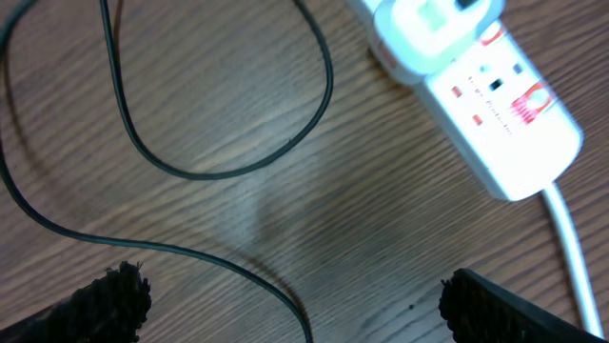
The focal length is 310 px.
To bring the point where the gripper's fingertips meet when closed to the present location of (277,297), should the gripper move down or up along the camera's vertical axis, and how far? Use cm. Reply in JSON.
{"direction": "down", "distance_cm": 5.6}

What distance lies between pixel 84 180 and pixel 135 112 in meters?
0.06

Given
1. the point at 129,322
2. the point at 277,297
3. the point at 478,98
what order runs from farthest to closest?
the point at 277,297, the point at 478,98, the point at 129,322

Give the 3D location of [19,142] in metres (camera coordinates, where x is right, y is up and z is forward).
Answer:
(-0.213, 0.021, 0.231)

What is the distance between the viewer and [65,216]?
0.756ft

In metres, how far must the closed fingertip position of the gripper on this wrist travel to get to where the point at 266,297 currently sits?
0.15

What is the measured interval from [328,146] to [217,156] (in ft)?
0.27

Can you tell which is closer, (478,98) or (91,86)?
(478,98)

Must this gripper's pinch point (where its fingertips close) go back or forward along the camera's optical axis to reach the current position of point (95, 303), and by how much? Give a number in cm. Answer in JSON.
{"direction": "back", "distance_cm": 2.5}

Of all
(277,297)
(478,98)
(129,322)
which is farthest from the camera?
(277,297)

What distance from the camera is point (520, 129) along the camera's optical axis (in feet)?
0.63

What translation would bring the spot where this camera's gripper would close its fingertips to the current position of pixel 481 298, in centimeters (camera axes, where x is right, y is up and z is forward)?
(4.7, 0.1, -1.5)

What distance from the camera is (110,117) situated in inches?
8.99

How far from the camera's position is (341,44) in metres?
0.22

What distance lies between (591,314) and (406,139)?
17.5 centimetres

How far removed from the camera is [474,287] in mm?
83

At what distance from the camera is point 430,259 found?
22.3 centimetres

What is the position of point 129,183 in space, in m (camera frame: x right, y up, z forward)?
(-0.128, -0.010, 0.229)

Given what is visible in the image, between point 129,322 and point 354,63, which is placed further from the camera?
point 354,63

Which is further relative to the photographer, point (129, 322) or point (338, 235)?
point (338, 235)

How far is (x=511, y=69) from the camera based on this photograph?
19.5cm

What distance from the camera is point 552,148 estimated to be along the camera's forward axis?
0.19m

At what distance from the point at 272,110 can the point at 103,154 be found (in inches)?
5.16

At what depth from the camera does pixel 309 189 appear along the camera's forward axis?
225 mm

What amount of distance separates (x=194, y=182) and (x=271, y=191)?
57 millimetres

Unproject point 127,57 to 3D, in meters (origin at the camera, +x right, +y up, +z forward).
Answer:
(-0.129, 0.083, 0.227)
